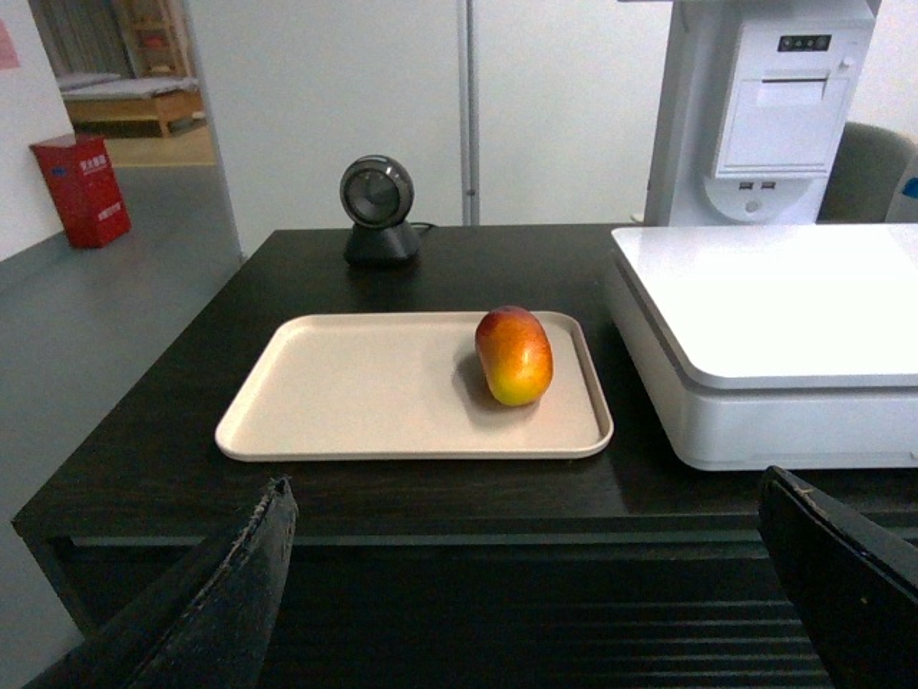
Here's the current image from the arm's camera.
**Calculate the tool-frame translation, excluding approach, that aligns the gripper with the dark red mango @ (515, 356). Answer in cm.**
Right by 2.6 centimetres, then down by 16.1 centimetres

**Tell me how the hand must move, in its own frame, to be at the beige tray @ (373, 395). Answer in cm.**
Left by 9.2 centimetres, then down by 21.1 centimetres, then forward by 33.6 centimetres

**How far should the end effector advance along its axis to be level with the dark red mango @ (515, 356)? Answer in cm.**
31.7 centimetres

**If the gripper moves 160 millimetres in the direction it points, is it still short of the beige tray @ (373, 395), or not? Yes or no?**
Yes

